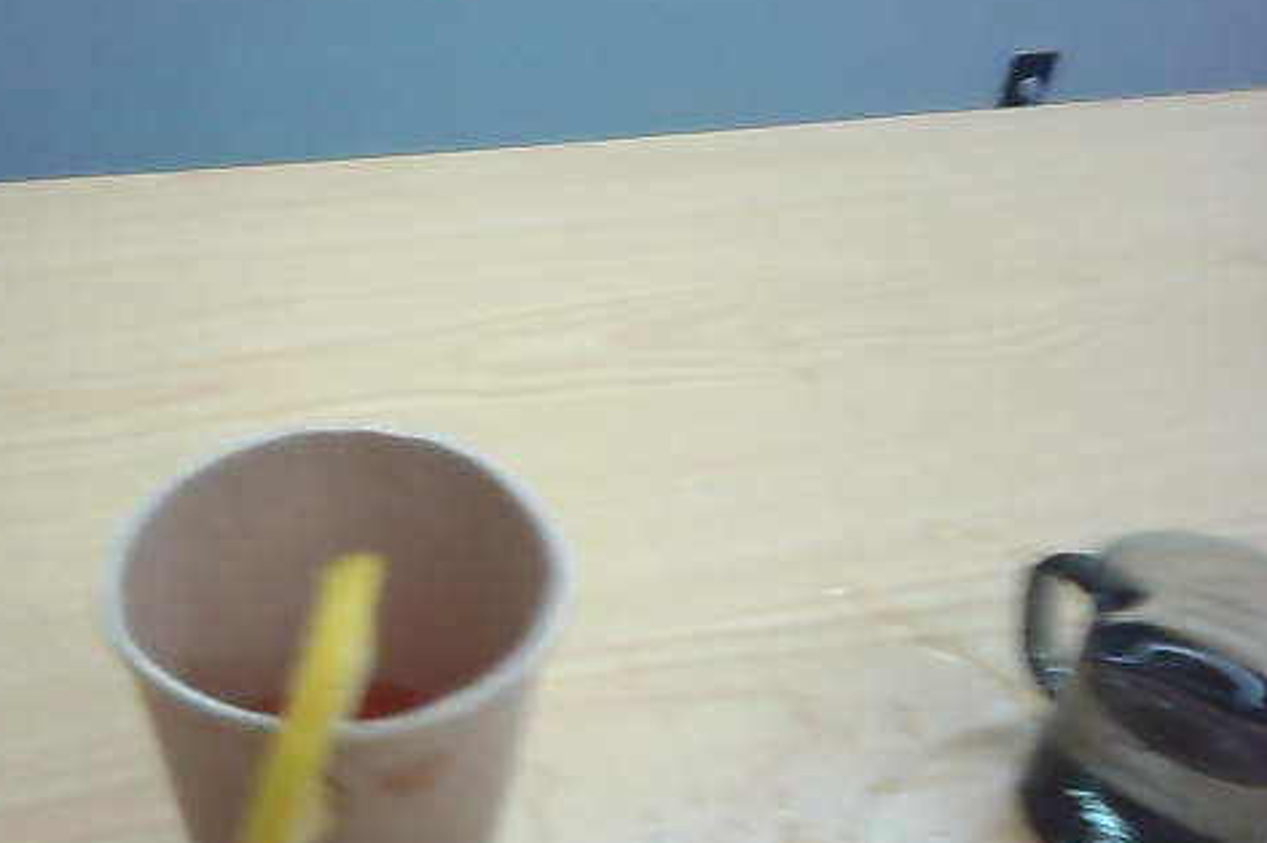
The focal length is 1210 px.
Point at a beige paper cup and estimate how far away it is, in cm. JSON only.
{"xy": [216, 557], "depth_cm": 22.0}
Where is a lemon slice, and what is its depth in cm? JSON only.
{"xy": [288, 817], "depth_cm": 14.1}
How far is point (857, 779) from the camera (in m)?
0.29
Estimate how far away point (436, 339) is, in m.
0.45
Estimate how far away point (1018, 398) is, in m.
0.43
